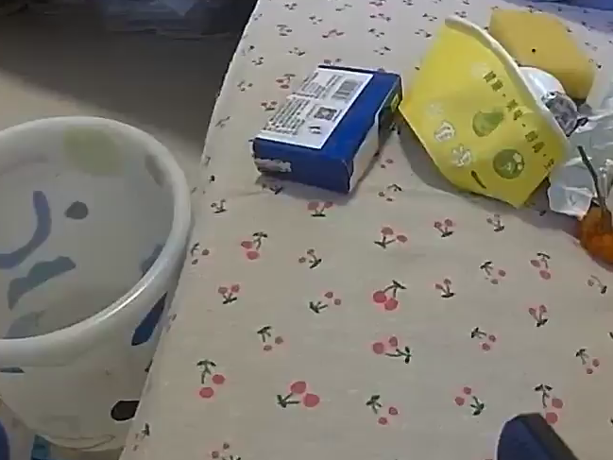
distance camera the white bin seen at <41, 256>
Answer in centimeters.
45 centimeters

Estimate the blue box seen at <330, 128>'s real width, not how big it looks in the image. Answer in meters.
0.06 meters

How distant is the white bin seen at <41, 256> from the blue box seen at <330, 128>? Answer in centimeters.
27 centimeters

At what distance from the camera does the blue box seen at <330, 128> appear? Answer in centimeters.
31 centimeters

